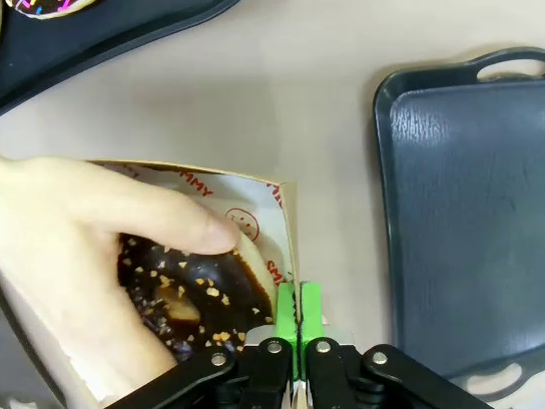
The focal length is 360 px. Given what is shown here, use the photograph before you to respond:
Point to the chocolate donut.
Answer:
(186, 294)

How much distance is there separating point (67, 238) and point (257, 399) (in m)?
0.101

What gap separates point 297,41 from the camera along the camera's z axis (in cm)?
27.4

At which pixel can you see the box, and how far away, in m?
[273,199], 0.146 m

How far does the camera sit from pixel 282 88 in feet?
0.945

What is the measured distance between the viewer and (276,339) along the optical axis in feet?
0.347

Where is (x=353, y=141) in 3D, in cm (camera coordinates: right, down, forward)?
(6.8, -5.3, 29.9)

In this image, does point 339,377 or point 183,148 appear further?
point 183,148

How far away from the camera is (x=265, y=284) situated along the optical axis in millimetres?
152

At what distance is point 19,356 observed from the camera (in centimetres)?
42.2

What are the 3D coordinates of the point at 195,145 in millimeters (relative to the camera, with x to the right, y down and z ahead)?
(-66, -50, 307)

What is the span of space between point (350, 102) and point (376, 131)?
0.113 feet

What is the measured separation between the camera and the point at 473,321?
13.83 inches

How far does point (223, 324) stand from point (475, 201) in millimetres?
268

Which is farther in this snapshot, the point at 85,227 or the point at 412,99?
the point at 412,99

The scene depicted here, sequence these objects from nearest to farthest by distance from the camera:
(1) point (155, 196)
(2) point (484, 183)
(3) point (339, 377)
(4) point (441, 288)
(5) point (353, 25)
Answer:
(3) point (339, 377) → (1) point (155, 196) → (5) point (353, 25) → (2) point (484, 183) → (4) point (441, 288)

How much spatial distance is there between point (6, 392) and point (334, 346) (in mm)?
700

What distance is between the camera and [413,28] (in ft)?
0.863

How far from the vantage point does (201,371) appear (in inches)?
3.60
